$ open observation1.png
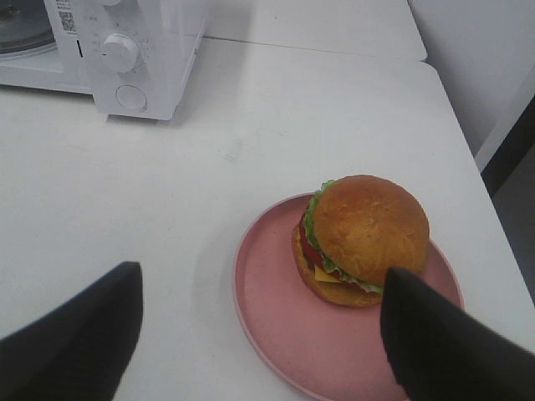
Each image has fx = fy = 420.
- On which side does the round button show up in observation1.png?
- Left.
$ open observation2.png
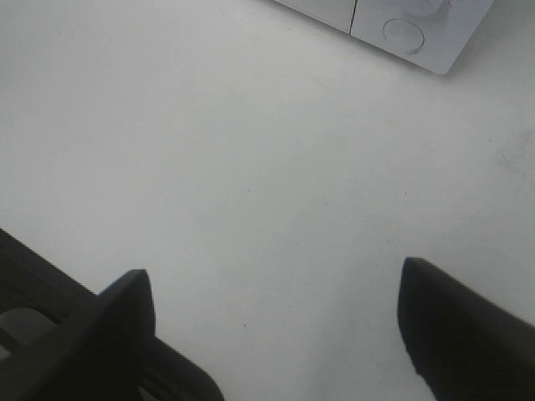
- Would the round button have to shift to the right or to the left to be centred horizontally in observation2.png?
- Left.
